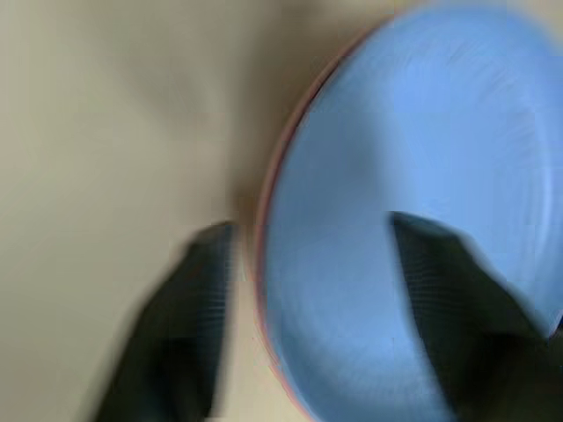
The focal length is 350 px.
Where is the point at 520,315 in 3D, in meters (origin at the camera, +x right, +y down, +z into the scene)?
(0.046, 0.020, 0.064)

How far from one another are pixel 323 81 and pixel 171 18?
58mm

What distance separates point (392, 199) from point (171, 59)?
0.365 feet

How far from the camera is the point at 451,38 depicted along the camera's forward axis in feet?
0.469

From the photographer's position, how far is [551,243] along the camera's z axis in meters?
0.196

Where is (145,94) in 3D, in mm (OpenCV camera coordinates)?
(-45, -39, 117)

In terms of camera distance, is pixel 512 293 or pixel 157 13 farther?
pixel 157 13

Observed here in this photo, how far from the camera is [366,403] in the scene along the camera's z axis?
0.505 ft

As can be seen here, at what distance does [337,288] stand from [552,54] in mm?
151

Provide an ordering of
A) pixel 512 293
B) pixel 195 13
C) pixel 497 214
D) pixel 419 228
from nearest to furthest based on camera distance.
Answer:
pixel 512 293 < pixel 419 228 < pixel 195 13 < pixel 497 214

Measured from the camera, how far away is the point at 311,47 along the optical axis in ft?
0.459

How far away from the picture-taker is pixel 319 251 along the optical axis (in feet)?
0.457

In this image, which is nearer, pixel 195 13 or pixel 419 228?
pixel 419 228

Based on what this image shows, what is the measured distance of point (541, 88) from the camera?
170mm

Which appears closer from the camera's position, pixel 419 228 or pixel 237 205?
pixel 419 228

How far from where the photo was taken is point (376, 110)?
0.488 ft

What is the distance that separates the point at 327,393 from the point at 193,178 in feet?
0.340

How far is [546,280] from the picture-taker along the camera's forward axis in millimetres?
196

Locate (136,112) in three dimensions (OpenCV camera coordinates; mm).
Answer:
(-47, -33, 116)

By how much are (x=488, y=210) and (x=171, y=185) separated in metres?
0.171

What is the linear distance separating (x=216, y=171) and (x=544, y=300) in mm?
200

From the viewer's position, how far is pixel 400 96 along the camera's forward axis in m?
0.153

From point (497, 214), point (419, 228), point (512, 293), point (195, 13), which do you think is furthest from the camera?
point (497, 214)
